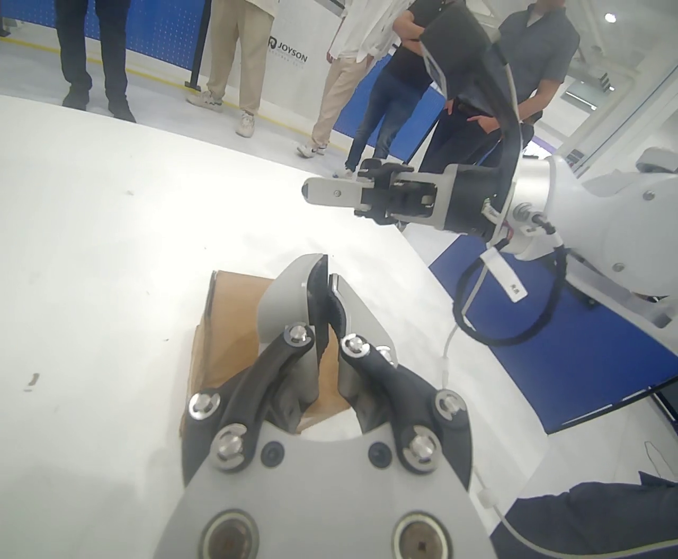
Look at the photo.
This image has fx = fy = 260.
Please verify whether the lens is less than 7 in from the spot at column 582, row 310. no
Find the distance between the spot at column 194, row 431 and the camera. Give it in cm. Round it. 7 cm
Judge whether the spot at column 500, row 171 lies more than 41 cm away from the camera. no
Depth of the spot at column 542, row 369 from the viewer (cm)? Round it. 44 cm
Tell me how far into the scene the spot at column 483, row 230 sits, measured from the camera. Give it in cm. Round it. 20 cm
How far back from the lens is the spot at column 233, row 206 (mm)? 342 mm
